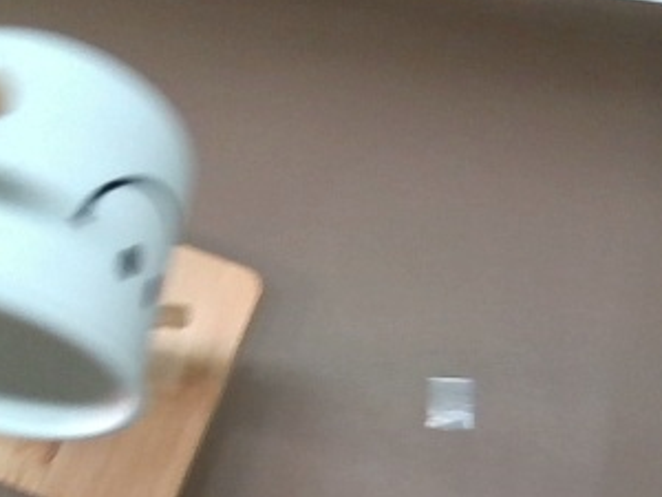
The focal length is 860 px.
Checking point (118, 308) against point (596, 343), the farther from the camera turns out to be point (596, 343).
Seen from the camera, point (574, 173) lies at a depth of 0.525 metres.
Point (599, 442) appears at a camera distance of 0.471 metres.
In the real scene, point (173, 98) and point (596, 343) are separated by 0.300 metres, point to point.
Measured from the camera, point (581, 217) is 0.515 metres away.
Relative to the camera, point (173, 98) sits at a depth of 0.551 metres.
